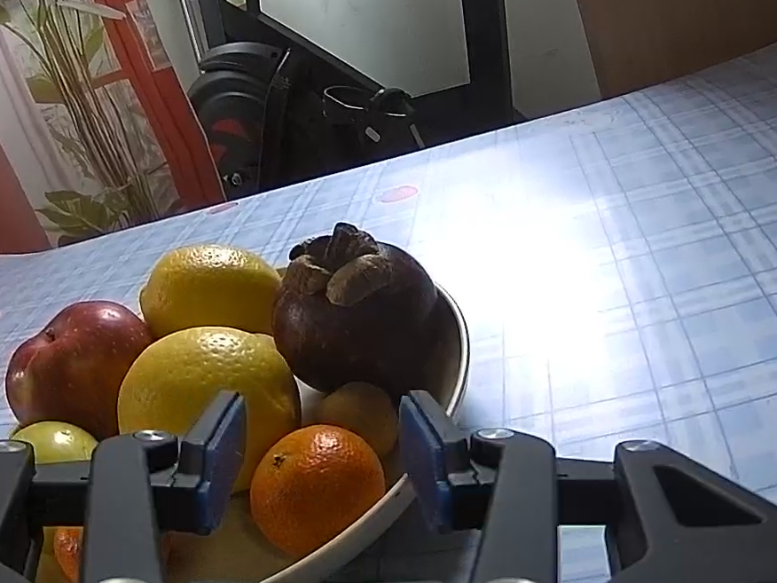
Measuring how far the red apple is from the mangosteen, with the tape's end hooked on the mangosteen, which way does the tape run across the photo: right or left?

Left

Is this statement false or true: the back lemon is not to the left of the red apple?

True

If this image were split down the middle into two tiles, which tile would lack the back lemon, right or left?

Right

